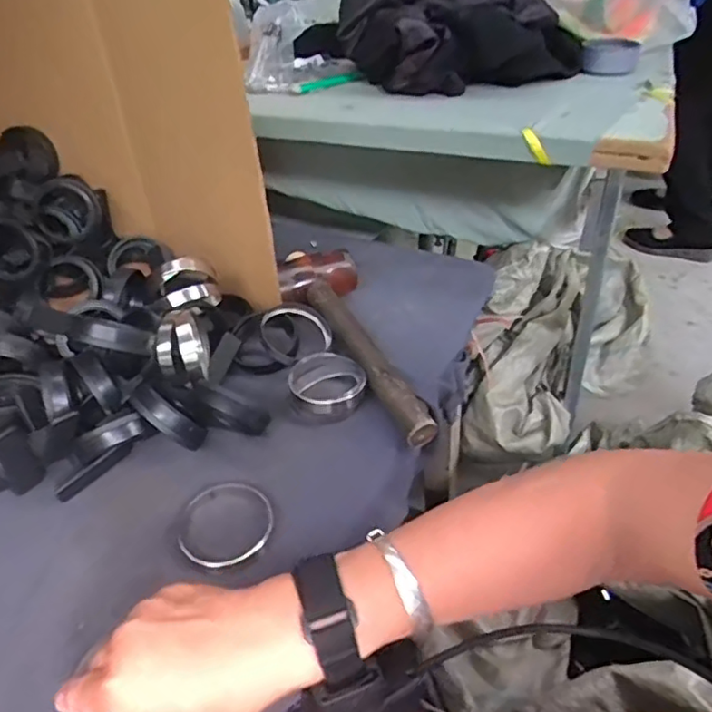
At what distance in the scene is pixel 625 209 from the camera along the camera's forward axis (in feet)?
5.821

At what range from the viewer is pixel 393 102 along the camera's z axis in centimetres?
65.0

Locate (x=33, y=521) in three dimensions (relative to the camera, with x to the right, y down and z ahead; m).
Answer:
(-0.254, 0.130, 0.475)

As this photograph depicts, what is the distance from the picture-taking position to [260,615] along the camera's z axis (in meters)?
0.313

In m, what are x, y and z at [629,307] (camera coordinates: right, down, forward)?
(0.422, -0.074, 0.921)

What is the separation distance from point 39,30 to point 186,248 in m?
0.272

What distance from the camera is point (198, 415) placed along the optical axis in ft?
1.764

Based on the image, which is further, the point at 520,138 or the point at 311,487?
the point at 520,138

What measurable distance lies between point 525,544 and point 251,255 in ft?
1.333

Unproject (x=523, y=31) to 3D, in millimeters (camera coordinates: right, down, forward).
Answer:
(178, -344, 623)

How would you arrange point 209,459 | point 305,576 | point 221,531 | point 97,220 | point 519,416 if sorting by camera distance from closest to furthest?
point 305,576, point 221,531, point 209,459, point 97,220, point 519,416

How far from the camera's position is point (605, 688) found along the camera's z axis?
517mm

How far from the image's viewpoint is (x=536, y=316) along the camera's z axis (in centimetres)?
88.6

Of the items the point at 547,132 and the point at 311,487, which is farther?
the point at 547,132

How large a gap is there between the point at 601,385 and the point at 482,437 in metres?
0.215

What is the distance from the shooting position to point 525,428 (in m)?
0.888

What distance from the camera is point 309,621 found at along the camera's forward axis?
1.012ft

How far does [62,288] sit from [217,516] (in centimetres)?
40.1

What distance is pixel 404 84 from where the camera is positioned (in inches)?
26.14

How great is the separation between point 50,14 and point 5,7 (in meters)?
0.072

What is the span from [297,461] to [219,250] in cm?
27.4

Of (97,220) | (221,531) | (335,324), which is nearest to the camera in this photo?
(221,531)

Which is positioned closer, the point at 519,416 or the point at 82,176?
the point at 82,176
